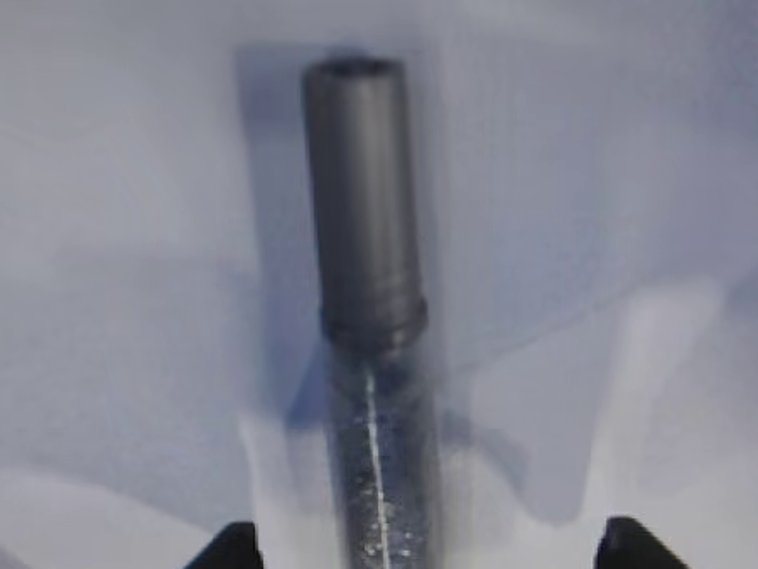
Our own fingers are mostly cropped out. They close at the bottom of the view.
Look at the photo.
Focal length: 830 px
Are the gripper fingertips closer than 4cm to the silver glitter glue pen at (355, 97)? no
